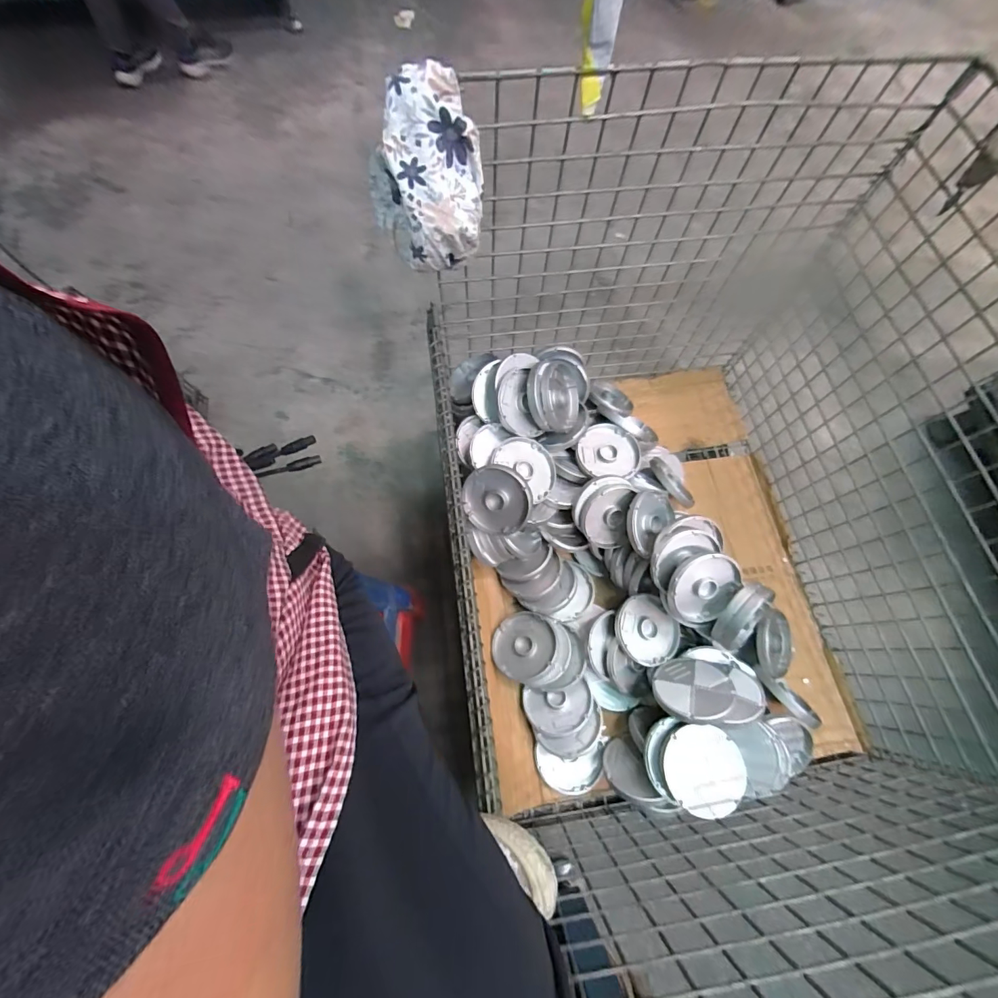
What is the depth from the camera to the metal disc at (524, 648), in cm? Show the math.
Opposite edges: (523, 611), (523, 684)
Real size across the view ~ 15.2 cm
Size in the image = 684 - 611 = 73 px
Focal length ~ 430 px
Distance = focal length * real size / size in the image = 430 * 15.2 / 73 = 89.5 cm
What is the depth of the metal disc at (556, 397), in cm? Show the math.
Opposite edges: (554, 361), (554, 433)
Real size across the view ~ 15.1 cm
Size in the image = 433 - 361 = 72 px
Distance = focal length * real size / size in the image = 430 * 15.1 / 72 = 90.2 cm
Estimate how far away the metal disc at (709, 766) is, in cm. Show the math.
Opposite edges: (707, 724), (707, 820)
Real size across the view ~ 16.2 cm
Size in the image = 820 - 724 = 96 px
Distance = focal length * real size / size in the image = 430 * 16.2 / 96 = 72.6 cm
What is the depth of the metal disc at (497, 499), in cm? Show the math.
Opposite edges: (461, 499), (532, 499)
Real size across the view ~ 13.5 cm
Size in the image = 532 - 461 = 71 px
Distance = focal length * real size / size in the image = 430 * 13.5 / 71 = 81.8 cm
